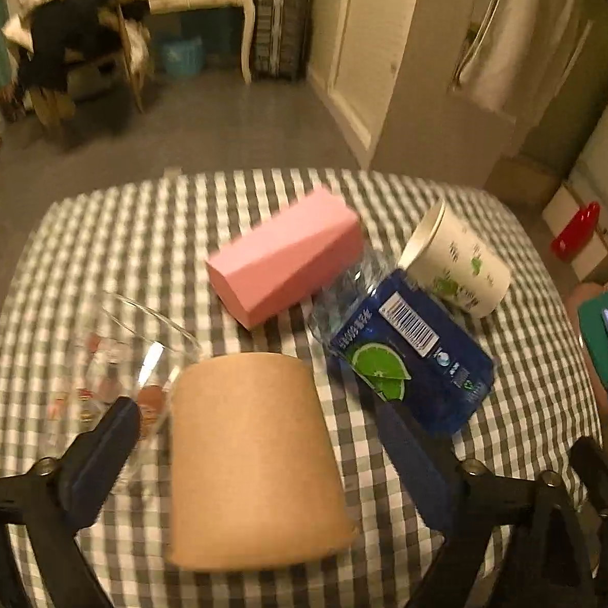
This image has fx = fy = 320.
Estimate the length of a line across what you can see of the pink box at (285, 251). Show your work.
True span ≈ 5.4 cm
Endpoints: (266, 221), (311, 293)
Span in the image = √((311 - 266)² + (293 - 221)²) = 85 px
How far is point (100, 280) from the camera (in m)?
0.231
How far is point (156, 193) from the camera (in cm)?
28.1
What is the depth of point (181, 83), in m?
1.593
